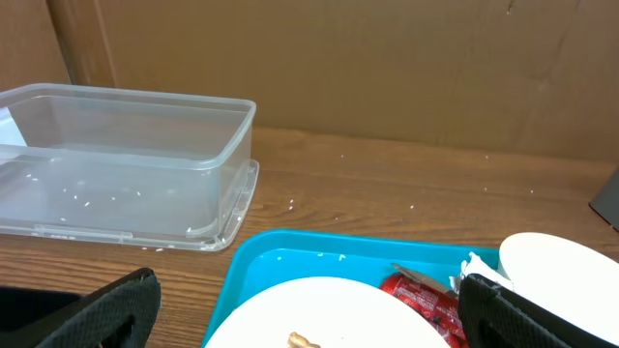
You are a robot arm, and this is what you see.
For the white plate at (338, 310) and the red wrapper at (435, 304), the object closer to the fingertips of the gripper is the white plate.
The gripper backs away from the tray at (284, 255) by moving to the right.
For the white plate at (338, 310) versus the tray at (284, 255) in the camera frame, the vertical direction is down.
